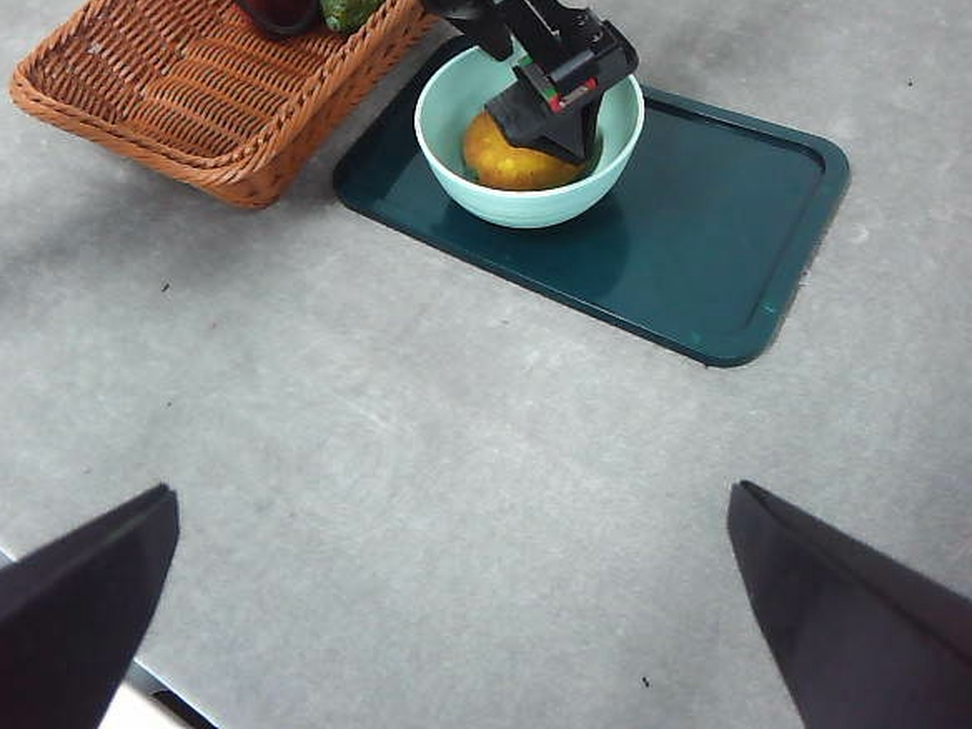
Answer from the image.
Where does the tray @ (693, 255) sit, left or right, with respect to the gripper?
Right.
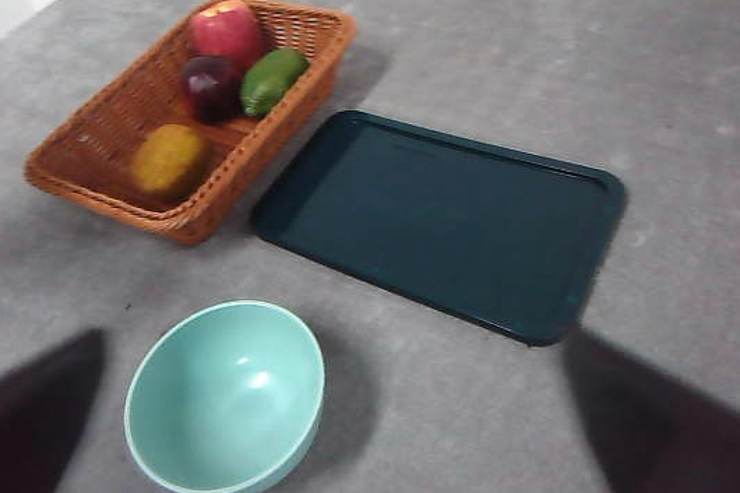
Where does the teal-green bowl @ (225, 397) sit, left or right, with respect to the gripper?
Left.
